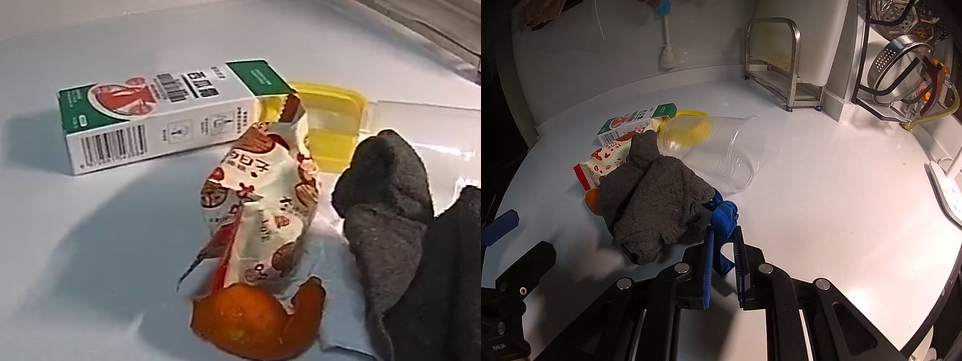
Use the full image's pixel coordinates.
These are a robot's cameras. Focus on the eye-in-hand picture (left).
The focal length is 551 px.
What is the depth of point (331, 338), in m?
0.191
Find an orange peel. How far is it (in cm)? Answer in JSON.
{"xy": [253, 319], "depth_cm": 18.4}
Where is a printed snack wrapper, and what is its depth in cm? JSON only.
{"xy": [263, 212], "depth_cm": 17.8}
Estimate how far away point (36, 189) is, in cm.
26.5
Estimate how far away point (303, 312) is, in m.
0.185
